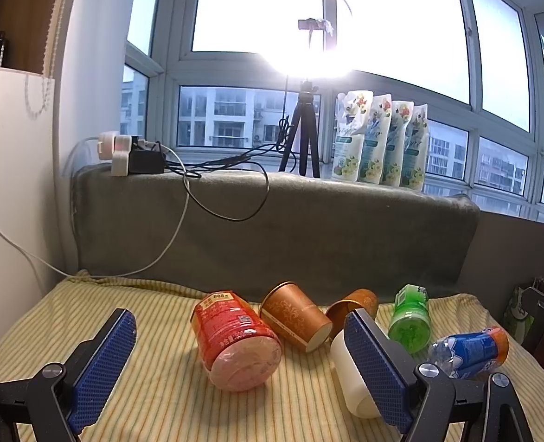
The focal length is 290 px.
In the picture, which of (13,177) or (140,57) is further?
(140,57)

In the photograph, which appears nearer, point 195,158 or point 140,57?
point 140,57

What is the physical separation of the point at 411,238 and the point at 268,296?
1.030 ft

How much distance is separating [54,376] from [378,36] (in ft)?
4.992

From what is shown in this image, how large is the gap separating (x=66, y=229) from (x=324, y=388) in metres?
0.523

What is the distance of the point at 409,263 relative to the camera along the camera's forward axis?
517 mm

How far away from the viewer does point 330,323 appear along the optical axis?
1.113 feet

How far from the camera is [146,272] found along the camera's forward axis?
470 millimetres

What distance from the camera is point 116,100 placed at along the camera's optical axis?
0.636m

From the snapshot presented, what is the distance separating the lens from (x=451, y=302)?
45.8 cm

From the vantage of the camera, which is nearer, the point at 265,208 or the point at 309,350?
the point at 309,350

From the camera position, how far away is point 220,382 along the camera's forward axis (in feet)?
0.817

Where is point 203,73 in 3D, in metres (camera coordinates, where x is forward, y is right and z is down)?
(1.076, -0.276, -0.630)

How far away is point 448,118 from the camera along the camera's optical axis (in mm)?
1199

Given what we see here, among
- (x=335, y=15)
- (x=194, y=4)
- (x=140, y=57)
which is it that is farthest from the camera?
(x=335, y=15)

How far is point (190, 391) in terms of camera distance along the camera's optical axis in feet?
0.842

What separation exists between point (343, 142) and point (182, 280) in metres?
0.470

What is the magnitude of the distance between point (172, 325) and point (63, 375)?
0.331 m

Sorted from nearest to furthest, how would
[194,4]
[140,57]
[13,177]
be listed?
[13,177]
[140,57]
[194,4]

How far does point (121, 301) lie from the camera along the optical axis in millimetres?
391

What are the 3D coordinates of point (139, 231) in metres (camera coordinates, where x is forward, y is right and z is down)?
(0.456, -0.228, 0.016)

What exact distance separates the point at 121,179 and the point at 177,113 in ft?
2.634

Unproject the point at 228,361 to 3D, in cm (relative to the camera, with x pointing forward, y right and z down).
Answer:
(24.7, -3.9, 13.5)
